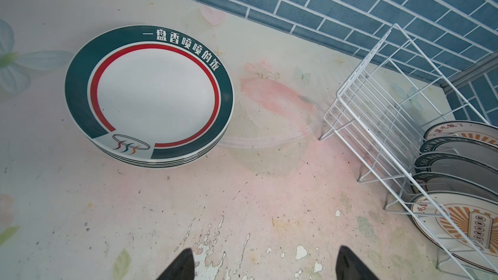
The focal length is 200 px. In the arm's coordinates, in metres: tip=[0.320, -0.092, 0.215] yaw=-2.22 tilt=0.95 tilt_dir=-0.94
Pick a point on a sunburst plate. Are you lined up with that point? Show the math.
Sunburst plate: at (483, 233)
Where the gripper would land if lowered straight down: (205, 246)
Gap right in the picture ≈ 0.432 m
Gap up in the picture ≈ 0.015 m
Picture right, in the arm's axes = (cos(yaw), sin(yaw)) = (cos(-2.22), sin(-2.22)) = (-0.605, -0.797)
Picture up, in the arm's axes = (-sin(yaw), cos(yaw)) = (0.797, -0.605)
Move = gap right × picture right + gap up × picture up = 0.432 × (-0.605, -0.797) + 0.015 × (0.797, -0.605) = (-0.249, -0.353) m
New position = tip + move = (0.320, -0.092) + (-0.249, -0.353) = (0.071, -0.445) m
Length of the move = √((-0.249)² + (-0.353)²) = 0.432 m
Lined up (within 0.02 m)? 0.432 ≥ 0.02, so no
